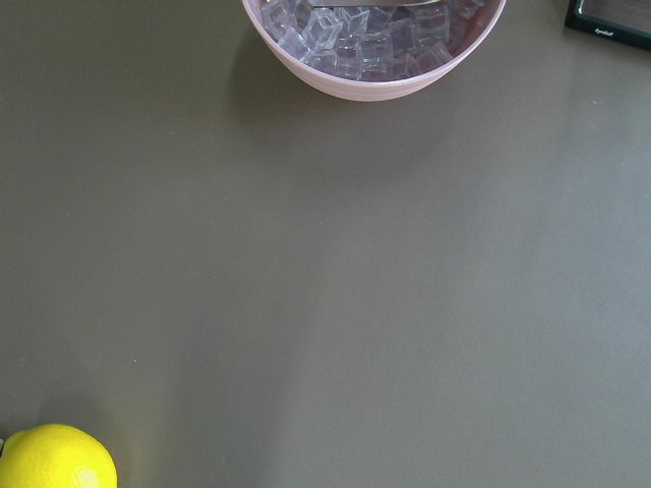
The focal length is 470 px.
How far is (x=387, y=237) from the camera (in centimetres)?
40.5

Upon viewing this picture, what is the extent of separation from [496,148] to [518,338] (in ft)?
0.54

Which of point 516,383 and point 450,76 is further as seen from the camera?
point 450,76

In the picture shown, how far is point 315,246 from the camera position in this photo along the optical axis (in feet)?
1.32

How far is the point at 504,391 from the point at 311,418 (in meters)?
0.16

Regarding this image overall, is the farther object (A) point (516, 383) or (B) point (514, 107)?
(B) point (514, 107)

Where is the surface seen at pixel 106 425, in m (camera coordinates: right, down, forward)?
(-0.181, 0.150, 0.385)

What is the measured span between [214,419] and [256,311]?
0.09 metres

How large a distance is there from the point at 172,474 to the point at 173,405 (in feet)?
0.18

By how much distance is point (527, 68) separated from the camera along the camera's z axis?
425mm

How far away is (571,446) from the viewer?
38.2 centimetres

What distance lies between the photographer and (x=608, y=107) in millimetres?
420

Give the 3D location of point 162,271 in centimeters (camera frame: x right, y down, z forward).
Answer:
(-14.0, 2.5, 40.1)

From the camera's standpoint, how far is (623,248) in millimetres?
403

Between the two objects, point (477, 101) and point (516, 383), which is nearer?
point (516, 383)

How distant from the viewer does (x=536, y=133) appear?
417 mm

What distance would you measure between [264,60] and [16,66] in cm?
22.6

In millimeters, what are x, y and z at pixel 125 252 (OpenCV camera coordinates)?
(-172, 9, 403)

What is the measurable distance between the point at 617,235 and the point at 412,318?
192 mm

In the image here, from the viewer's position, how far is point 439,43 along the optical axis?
1.180 feet

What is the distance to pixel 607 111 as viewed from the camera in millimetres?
420
